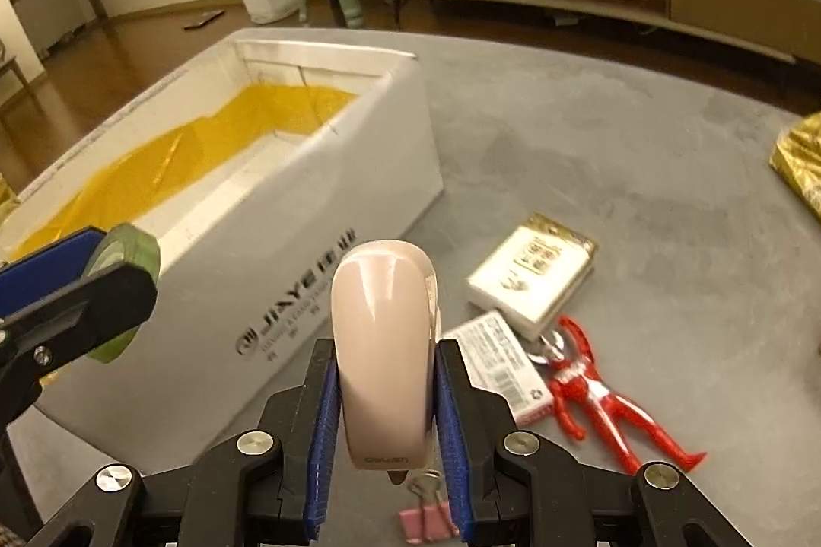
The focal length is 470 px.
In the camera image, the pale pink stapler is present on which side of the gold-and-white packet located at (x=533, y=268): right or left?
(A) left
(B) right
A

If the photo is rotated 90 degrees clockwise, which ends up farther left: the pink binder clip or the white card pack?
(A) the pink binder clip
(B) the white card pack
A

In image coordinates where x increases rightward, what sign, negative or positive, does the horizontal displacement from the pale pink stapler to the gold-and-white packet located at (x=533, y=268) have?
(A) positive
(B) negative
A

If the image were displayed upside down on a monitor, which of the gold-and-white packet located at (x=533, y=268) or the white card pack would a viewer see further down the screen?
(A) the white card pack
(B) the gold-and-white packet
B

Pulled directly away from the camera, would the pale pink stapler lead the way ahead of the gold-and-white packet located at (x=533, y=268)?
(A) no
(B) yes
A

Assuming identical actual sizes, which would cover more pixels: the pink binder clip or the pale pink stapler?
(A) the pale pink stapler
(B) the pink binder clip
A

